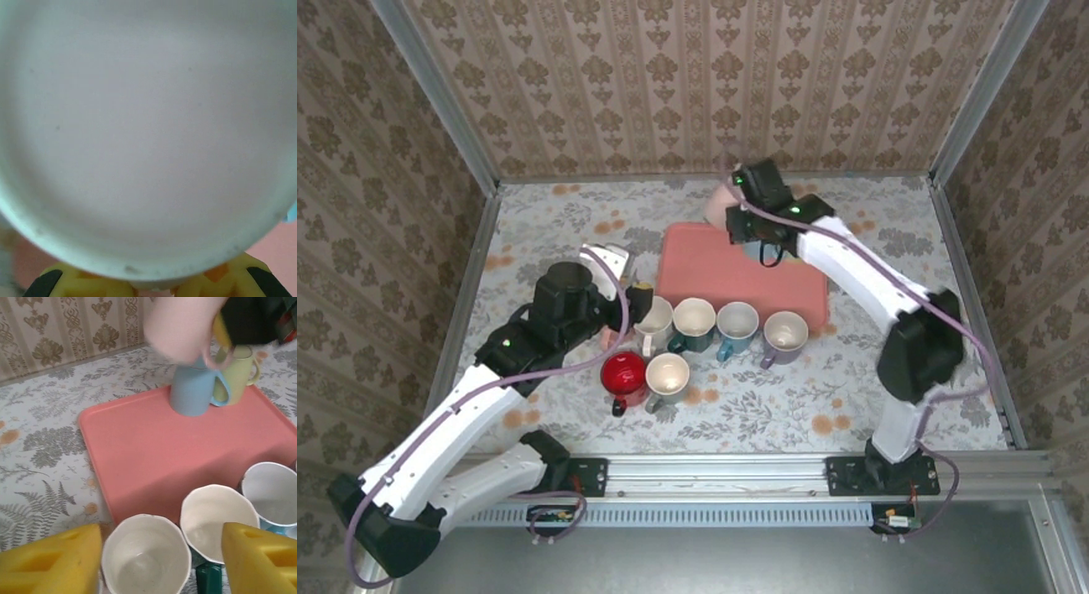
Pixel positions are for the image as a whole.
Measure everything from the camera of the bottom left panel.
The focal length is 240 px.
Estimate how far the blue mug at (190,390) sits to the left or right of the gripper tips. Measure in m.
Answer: 0.056 metres to the right
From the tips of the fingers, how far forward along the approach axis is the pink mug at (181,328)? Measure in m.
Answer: ~0.210 metres
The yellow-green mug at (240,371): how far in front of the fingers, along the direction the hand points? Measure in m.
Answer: ~0.387 metres
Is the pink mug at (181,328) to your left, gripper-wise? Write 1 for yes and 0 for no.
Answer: 0
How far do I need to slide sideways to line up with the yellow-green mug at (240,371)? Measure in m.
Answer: 0.150 metres to the right
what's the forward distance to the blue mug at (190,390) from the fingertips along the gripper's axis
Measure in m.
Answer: ~0.352 metres
